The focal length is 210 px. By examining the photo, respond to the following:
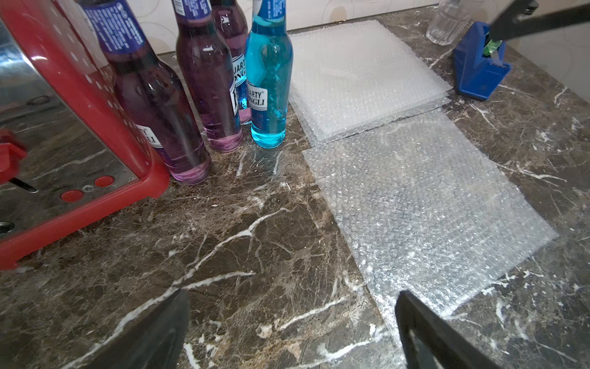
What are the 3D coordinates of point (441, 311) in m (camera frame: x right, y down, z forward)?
(0.177, 0.141, 0.245)

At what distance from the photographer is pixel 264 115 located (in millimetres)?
265

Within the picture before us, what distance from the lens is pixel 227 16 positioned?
21.9 centimetres

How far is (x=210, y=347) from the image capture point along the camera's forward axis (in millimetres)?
210

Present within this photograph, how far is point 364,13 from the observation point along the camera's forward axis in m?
0.57

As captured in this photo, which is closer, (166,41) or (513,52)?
(166,41)

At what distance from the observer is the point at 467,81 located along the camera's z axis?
415mm

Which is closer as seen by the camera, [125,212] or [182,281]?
[182,281]

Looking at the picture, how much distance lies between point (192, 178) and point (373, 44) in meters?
0.47

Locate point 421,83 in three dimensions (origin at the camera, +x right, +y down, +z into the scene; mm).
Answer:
(256, -187, 409)

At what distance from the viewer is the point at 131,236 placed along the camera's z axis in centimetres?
24.9

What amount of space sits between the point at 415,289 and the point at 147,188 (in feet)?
1.13

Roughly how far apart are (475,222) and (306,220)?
253mm

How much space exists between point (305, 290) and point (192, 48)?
0.26 meters

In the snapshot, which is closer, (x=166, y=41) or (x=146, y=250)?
(x=146, y=250)

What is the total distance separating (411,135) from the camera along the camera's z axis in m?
0.37

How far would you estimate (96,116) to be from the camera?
0.17 meters
